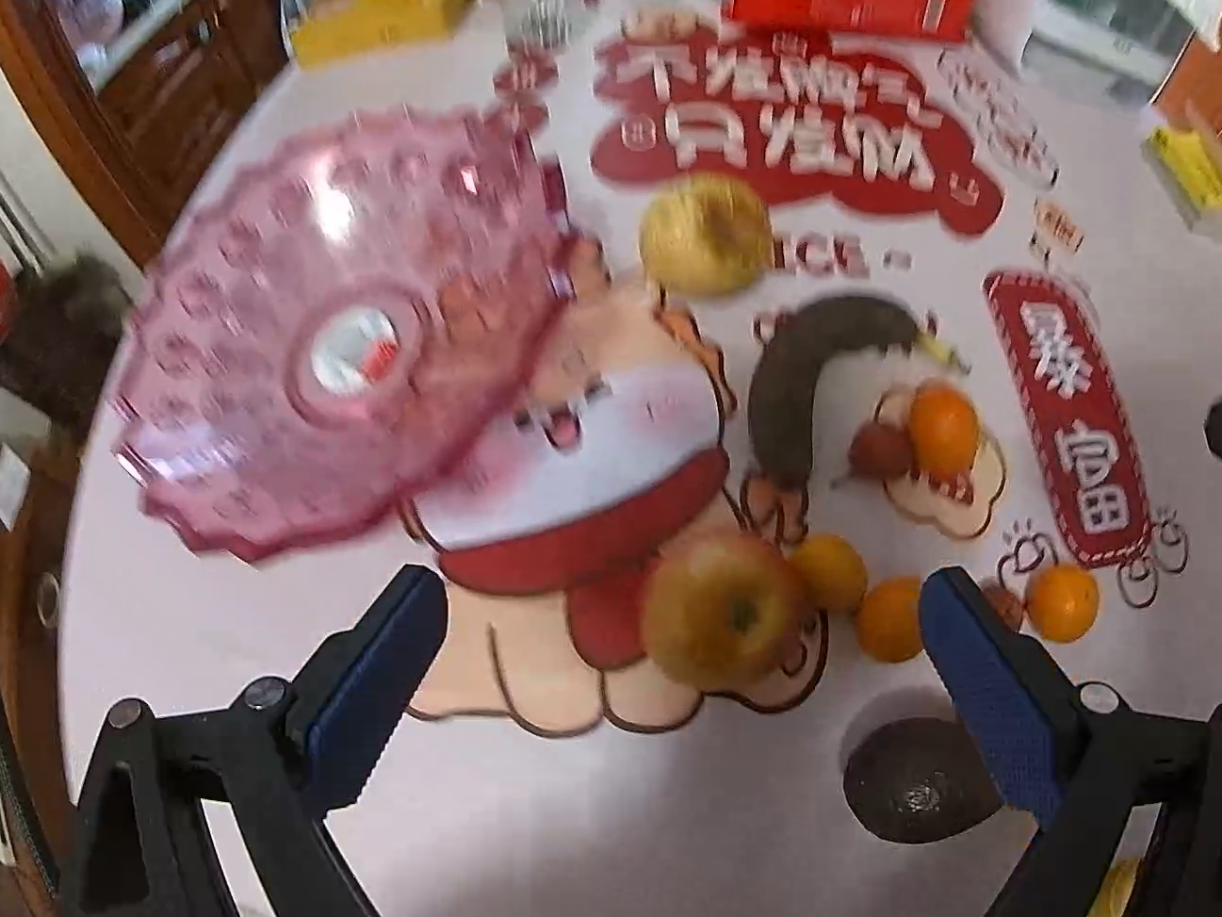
Not the length, the width: how wide is the apple (centimetres)? Return JSON. -> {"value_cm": 6.3}
Okay, the apple versus the pink bowl: which one's closer to the camera? Return JSON. -> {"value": "apple"}
Give me the direct distance from the pink bowl at pixel (330, 345) to the apple at pixel (725, 610). (in centimetres) Return JSON. -> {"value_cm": 26.5}
